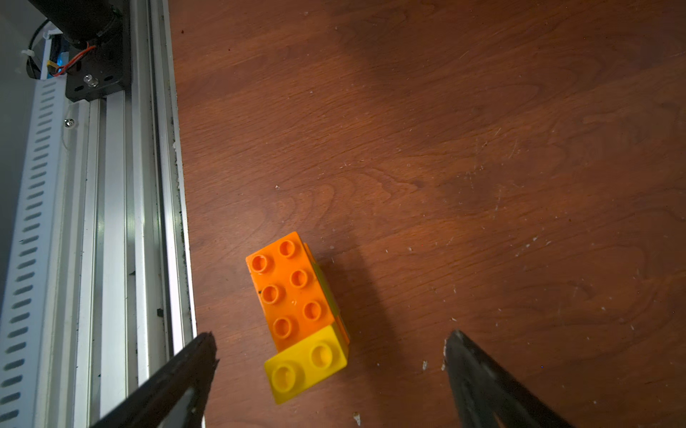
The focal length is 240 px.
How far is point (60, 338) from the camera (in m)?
0.19
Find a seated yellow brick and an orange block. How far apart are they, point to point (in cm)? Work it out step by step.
Seated yellow brick: at (306, 363), depth ≈ 10.7 cm
Orange block: at (298, 308), depth ≈ 12.1 cm
Difference in the image plane ≈ 1.8 cm
Depth difference = 12.1 − 10.7 = 1.4 cm
Distance = √(difference in the image plane² + depth difference²) = √(1.8² + 1.4²) = 2.3 cm
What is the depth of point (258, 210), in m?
0.20
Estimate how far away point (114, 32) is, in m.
0.28
